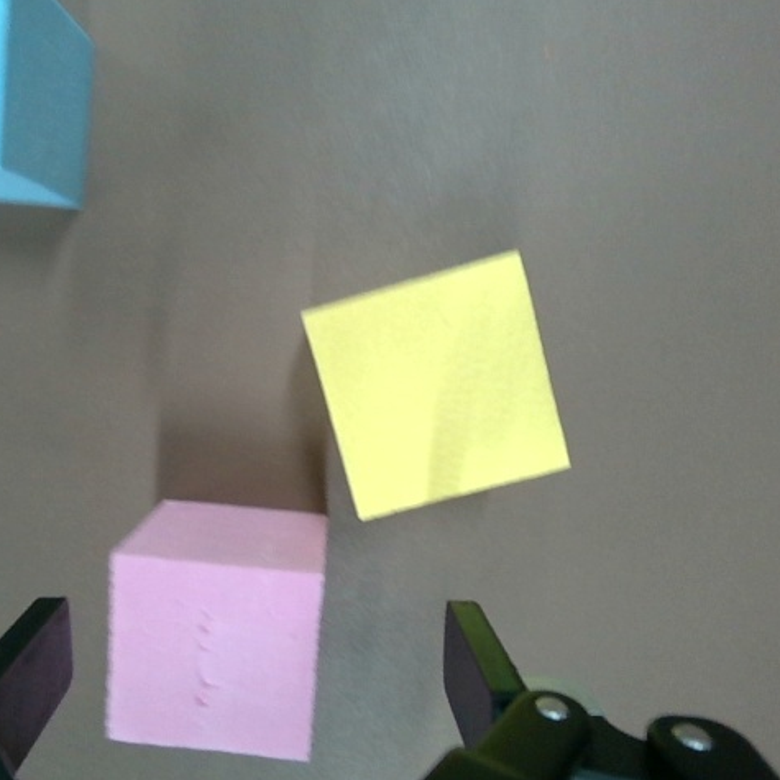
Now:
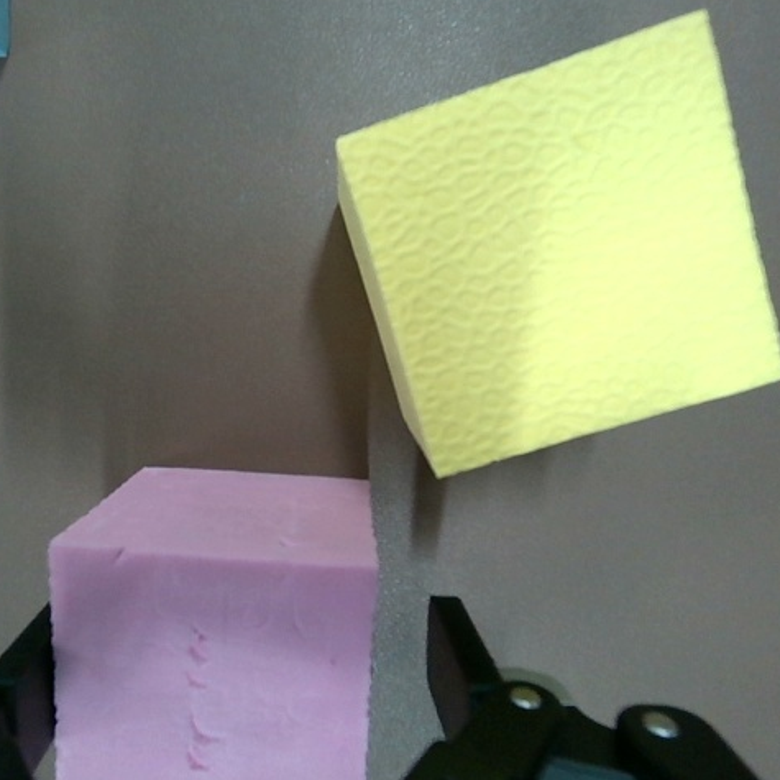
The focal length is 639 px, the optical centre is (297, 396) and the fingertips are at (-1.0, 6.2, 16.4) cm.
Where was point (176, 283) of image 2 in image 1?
[195, 371]
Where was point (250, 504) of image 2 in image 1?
[242, 530]
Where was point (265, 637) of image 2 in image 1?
[250, 619]
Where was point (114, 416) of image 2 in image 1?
[146, 461]
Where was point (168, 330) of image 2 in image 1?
[188, 404]
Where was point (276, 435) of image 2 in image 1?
[262, 480]
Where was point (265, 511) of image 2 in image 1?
[252, 536]
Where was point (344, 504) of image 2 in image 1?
[306, 532]
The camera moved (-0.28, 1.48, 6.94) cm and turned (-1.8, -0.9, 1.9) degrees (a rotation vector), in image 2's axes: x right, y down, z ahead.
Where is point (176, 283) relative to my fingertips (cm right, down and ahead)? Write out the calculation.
Match in image 1: (195, 371)
Lens distortion: small
Without the rotation = (195, 371) rotated by (1.8, 0.9, -1.9) degrees = (204, 354)
Disparity in y = 354 - 283 = 71 px
Pixels from centre = 354 - 396 = -42 px
Depth = (focal length * move down - pixels from centre * move ahead) / disparity = (639 * 1.48 - (-42) * 6.94) / 71 = (945.72 - (-291.48)) / 71 = 1237.2 / 71 = 17.4 cm
Right of the camera = (x - centre x) * depth / focal length = (176 - 297) * 17.4 / 639 = -3.3 cm
Down from the camera = (y - centre y) * depth / focal length = (283 - 396) * 17.4 / 639 = -3.1 cm
Offset = (right, down, depth) - fingertips = (-3.3, -3.1, 17.4) - (-1.0, 6.2, 16.4) = (-2.3, -9.3, 1.0) cm
Would the fingertips close on that exact spot? no
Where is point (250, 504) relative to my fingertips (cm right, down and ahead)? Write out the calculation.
Match in image 1: (242, 530)
Lens distortion: small
Without the rotation = (242, 530) rotated by (1.8, 0.9, -1.9) degrees = (257, 511)
Disparity in x = 257 - 250 = 7 px, too small to triangulate
Estimated depth ≈ 15.0 cm
Right of the camera = (x - centre x) * depth / focal length = (250 - 297) * 15.0 / 639 = -1.1 cm
Down from the camera = (y - centre y) * depth / focal length = (504 - 396) * 15.0 / 639 = 2.5 cm
Offset = (right, down, depth) - fingertips = (-1.1, 2.5, 15.0) - (-1.0, 6.2, 16.4) = (-0.1, -3.7, -1.4) cm
Would the fingertips close on that exact spot? no
